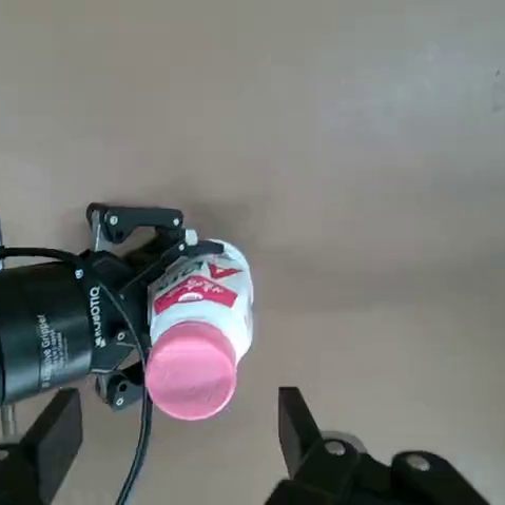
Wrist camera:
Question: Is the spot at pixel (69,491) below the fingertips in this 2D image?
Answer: Yes.

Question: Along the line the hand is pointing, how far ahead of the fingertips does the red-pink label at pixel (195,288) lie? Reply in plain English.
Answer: The fingertips would come level with the red-pink label at pixel (195,288) after a forward move of 7.3 cm.

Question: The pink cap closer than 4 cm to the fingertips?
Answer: Yes

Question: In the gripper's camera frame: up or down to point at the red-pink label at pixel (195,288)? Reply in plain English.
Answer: For pointing at the red-pink label at pixel (195,288), the required shift in the wrist image is up.

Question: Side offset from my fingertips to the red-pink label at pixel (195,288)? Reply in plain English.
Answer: Laterally, the red-pink label at pixel (195,288) lies away from the gripper tips by 0.3 cm to the right.

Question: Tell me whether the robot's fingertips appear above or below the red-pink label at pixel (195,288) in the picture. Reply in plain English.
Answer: In the picture, the robot's fingertips are below the red-pink label at pixel (195,288).

